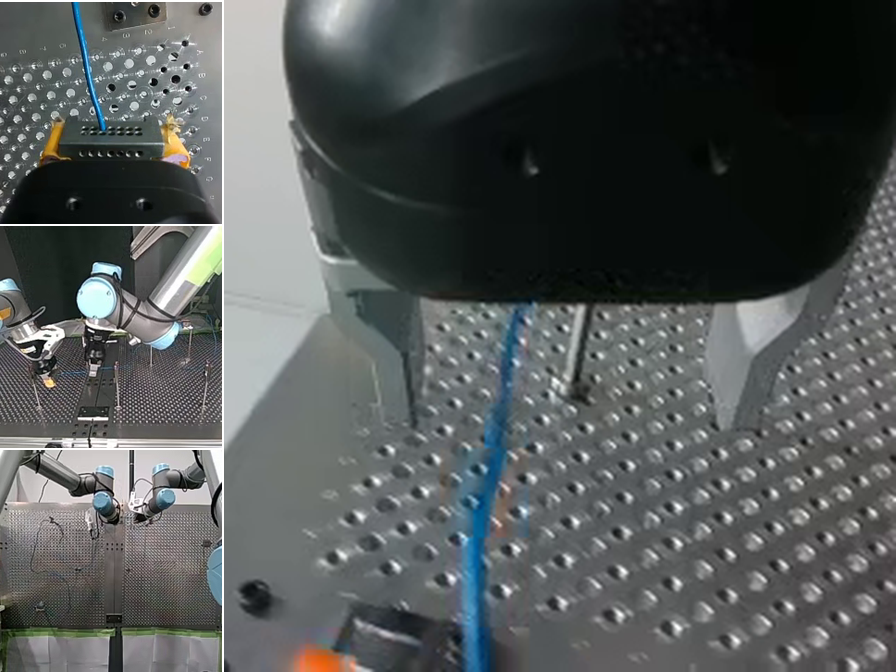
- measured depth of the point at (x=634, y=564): 31.8 cm
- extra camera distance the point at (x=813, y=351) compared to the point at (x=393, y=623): 19.2 cm
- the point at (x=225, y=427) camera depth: 134.4 cm
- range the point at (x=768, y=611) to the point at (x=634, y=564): 4.9 cm
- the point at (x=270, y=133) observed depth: 142.5 cm
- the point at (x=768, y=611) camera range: 30.8 cm
